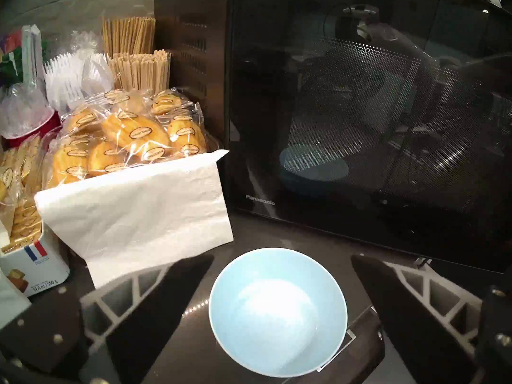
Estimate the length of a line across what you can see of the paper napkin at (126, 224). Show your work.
Actual size ≈ 16.3 cm
Edges: (63, 241), (224, 199)
Size in pixels = √((224 - 63)² + (241 - 199)²) = 166 px
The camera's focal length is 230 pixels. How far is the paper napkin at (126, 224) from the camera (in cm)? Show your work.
Depth = focal length · actual size / size in pixels = 230 · 16.3 / 166 = 22.6 cm
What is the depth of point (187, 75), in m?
0.321
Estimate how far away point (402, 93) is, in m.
0.238
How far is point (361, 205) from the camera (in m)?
0.315
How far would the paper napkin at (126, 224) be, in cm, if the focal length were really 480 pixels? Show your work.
Depth = focal length · actual size / size in pixels = 480 · 16.3 / 166 = 47.1 cm
